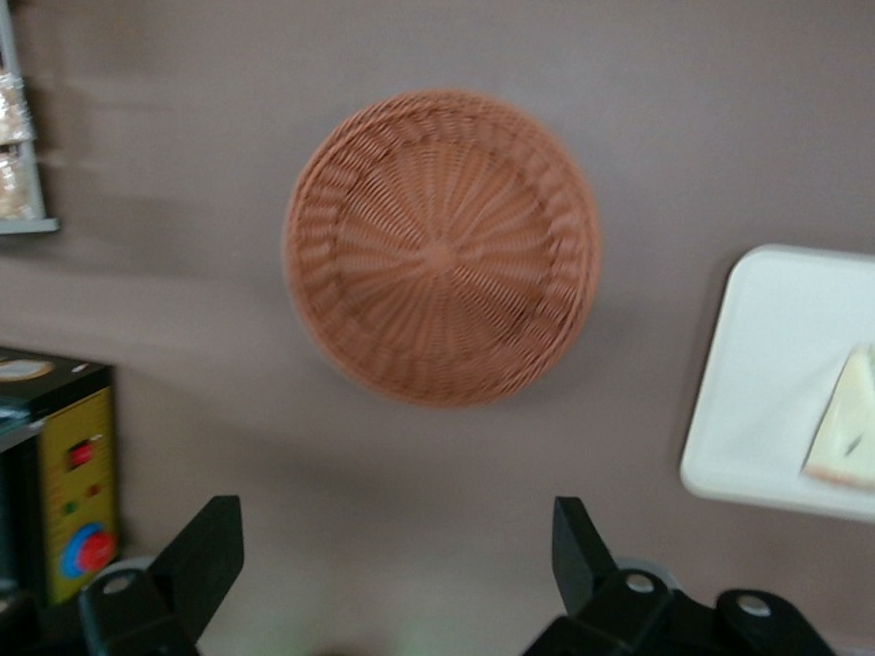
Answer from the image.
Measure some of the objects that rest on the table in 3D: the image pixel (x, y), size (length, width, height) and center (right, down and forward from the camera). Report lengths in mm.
brown wicker basket: [442, 246], [284, 281, 53], [3, -69, 516] mm

